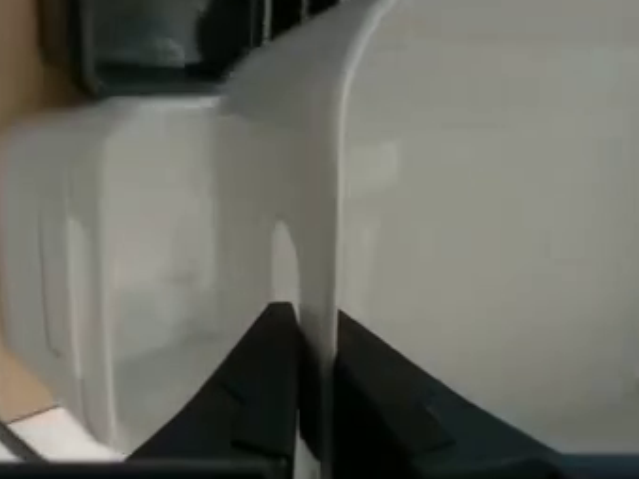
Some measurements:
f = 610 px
I want to know how far the basket wall located at x=562, y=180 is from the camera. Report lengths in cm. Leave out the unit.
19.2
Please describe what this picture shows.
The picture shows a blurry close-up of smooth, pale plastic surfaces resembling bins or baskets, with dark gripper jaws at the bottom and a dark object at the upper left.
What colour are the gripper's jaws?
Black
What is the distance between the camera and pixel x=451, y=197 (cm)? Leave out the unit.
18.0
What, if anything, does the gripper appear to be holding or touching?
The edge of a pale plastic container
